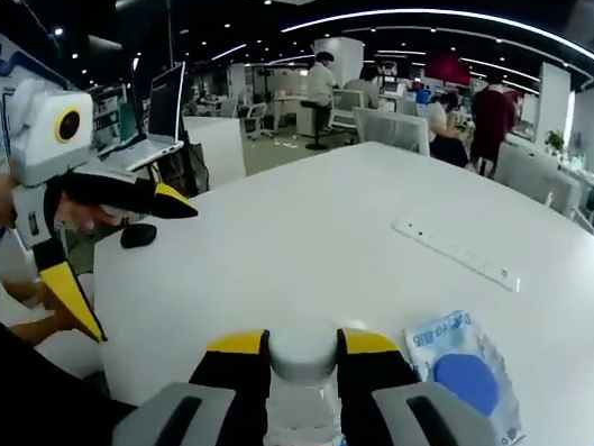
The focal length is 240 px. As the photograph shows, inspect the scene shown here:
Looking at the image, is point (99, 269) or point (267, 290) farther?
point (99, 269)

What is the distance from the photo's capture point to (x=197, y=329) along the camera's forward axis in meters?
0.178

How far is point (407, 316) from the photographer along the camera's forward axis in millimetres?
162

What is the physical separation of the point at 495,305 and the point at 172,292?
303 mm

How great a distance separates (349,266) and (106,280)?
0.295 m

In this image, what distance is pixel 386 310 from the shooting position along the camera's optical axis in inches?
6.65

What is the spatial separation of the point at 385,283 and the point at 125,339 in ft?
0.848

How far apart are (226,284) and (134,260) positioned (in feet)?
0.465

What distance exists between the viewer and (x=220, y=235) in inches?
9.78

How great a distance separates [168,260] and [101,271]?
0.414 feet

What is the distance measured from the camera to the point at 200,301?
19.7 centimetres

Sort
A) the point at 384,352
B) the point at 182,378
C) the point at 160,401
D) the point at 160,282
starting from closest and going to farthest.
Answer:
the point at 160,401
the point at 384,352
the point at 182,378
the point at 160,282

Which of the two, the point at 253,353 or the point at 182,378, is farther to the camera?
the point at 182,378

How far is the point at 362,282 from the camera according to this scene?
7.51 inches

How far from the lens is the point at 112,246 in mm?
265

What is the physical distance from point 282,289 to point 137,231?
8.59 inches

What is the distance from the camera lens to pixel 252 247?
231 mm

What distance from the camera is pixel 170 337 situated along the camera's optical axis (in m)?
0.174

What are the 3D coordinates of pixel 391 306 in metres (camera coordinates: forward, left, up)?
(0.171, -0.075, -0.066)

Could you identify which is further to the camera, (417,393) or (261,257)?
(261,257)

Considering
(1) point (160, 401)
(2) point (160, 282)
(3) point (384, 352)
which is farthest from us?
(2) point (160, 282)

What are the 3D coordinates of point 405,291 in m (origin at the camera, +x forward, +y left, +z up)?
(0.178, -0.090, -0.057)

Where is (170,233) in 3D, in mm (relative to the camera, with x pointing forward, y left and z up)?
(263, 156, -12)
